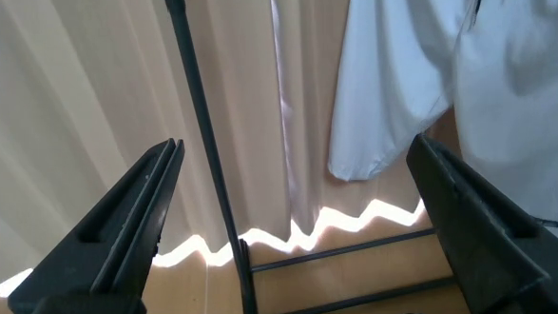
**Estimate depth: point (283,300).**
842 millimeters

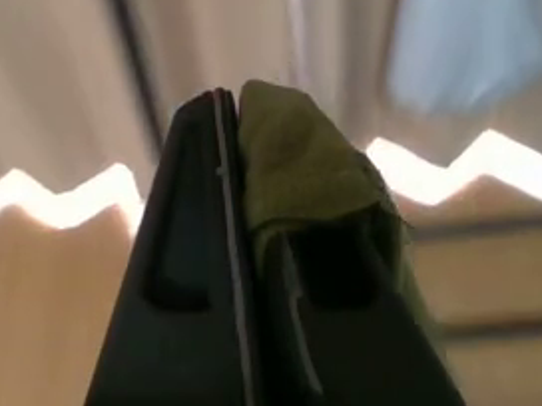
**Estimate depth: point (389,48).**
792 millimeters

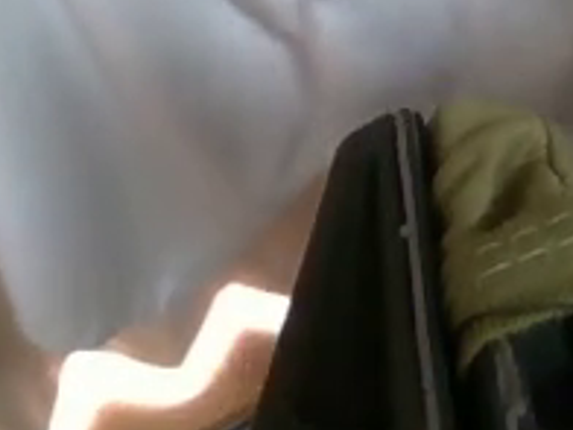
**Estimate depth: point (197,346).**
1046 millimeters

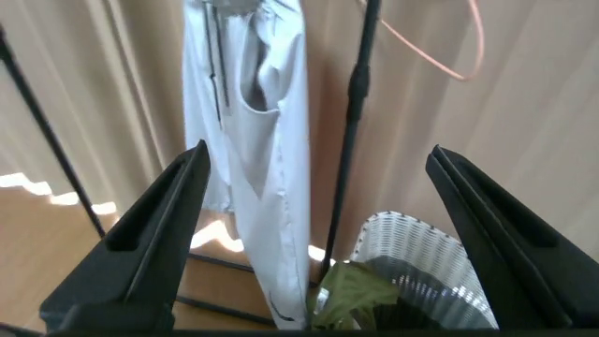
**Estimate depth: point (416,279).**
814 millimeters

